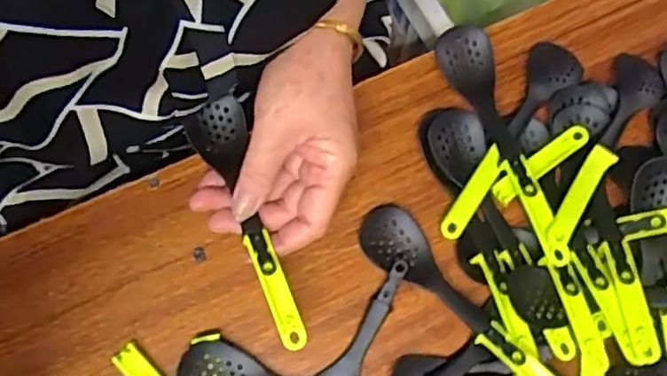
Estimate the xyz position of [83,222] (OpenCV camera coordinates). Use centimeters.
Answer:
(-16.8, 2.3, 44.3)

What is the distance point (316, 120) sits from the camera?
0.394 m

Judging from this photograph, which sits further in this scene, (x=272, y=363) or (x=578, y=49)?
(x=578, y=49)

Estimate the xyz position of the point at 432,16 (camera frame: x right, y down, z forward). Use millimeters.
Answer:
(110, -191, 733)

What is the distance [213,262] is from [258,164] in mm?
81

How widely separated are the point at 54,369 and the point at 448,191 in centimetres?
27.9

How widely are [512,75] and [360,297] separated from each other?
199 mm

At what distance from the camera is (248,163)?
400 mm

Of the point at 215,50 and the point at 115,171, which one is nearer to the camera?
the point at 215,50

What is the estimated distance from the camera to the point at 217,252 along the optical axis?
0.437 meters

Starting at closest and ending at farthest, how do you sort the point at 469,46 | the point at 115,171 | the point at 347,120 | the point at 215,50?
the point at 215,50
the point at 347,120
the point at 469,46
the point at 115,171

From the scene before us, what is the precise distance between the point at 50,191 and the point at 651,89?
0.460 meters

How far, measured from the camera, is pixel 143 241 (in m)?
0.438

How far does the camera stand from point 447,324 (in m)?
0.427

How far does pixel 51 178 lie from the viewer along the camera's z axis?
52.3 cm

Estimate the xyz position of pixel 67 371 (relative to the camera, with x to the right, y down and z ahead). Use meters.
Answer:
(-0.167, 0.115, 0.414)

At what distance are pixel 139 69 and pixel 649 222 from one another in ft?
1.057

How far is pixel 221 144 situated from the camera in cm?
44.2

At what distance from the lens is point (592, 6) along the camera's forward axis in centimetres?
50.3

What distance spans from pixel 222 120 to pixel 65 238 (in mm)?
131

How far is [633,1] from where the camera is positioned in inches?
20.13

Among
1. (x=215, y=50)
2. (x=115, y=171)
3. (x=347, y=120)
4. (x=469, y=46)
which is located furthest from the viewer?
(x=115, y=171)

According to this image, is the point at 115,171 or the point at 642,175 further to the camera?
the point at 115,171
